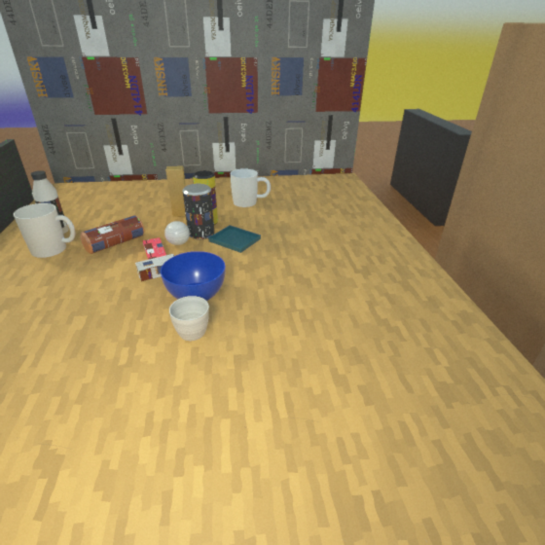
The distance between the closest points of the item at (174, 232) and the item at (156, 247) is 14mm.
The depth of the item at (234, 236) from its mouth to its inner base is 9mm.
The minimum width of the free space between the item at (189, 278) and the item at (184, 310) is 20mm.
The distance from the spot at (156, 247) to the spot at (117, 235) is 95mm.
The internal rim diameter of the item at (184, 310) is 61mm.
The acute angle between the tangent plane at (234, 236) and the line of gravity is 90 deg.
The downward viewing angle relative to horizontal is 34 deg.
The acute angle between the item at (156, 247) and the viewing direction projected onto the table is 24 deg.
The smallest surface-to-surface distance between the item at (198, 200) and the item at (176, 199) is 86mm.
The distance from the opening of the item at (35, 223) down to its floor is 94mm.
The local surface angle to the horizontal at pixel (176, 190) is 90 deg.
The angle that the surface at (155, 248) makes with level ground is 0 deg.
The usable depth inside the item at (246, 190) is 80mm.
